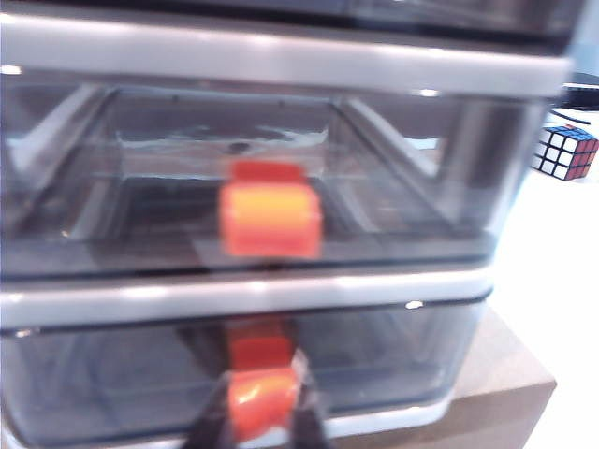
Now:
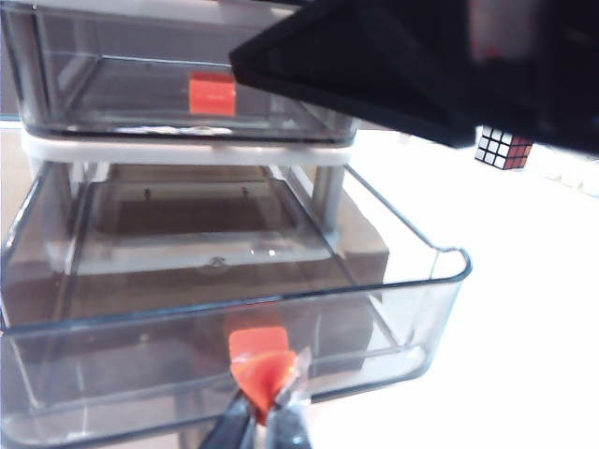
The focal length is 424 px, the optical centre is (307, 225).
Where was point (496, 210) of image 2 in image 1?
[568, 235]
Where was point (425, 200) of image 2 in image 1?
hidden
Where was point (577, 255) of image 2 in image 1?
out of view
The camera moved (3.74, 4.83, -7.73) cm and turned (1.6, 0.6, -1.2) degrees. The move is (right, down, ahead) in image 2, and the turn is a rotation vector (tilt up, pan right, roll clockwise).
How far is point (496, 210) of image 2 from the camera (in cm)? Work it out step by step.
Same point in image 1: (568, 235)
Lens distortion: small
Without the rotation = (568, 235) rotated by (-1.6, -0.6, 1.2) degrees = (562, 252)
Shift in x = 562 - 496 = 66 px
Pixels from centre = 562 - 307 = 255 px
Depth = (focal length · move right - pixels from centre · move ahead) / shift = (424 · 3.74 - 255 · (-7.73)) / 66 = (1585.76 - (-1971.15)) / 66 = 3556.91 / 66 = 53.9 cm
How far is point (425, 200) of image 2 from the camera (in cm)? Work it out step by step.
Same point in image 1: hidden, so can't triangulate
Depth ≈ 54.7 cm
